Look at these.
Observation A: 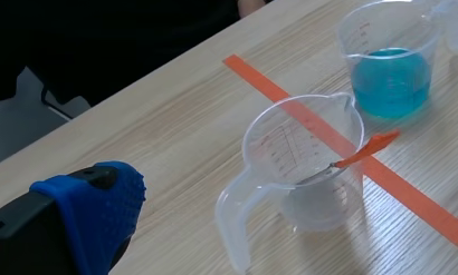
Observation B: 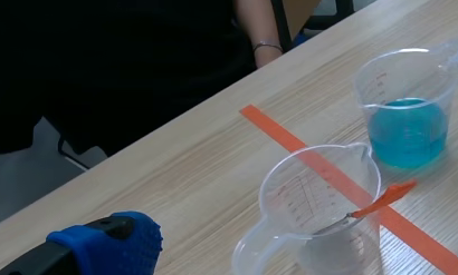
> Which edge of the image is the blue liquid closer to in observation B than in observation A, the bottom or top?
Bottom
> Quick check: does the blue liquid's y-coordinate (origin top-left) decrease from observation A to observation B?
No
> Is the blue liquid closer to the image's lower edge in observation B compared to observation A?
Yes
